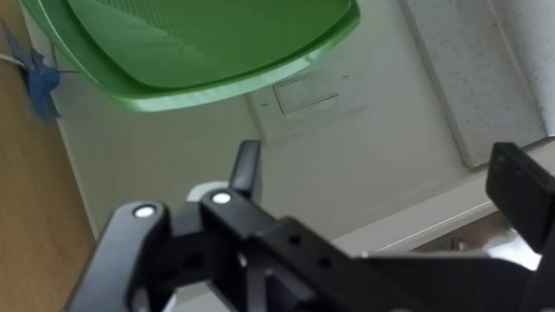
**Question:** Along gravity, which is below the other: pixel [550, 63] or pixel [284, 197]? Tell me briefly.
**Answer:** It's pixel [550, 63].

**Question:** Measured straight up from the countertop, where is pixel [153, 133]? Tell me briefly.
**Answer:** Its height is 41.6 cm.

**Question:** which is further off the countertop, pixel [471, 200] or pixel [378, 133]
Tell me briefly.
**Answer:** It's pixel [378, 133].

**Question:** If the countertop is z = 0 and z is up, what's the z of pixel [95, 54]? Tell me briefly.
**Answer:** It's 41.4 cm up.

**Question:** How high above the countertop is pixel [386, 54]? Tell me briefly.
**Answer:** Its height is 14.5 cm.

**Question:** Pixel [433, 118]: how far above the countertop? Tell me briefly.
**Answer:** It's 12.3 cm up.

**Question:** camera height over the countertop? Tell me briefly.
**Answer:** It's 37.3 cm up.

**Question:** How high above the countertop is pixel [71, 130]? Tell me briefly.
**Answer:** It's 48.7 cm up.

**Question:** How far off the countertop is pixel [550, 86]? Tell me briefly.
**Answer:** Its height is 0.0 cm.

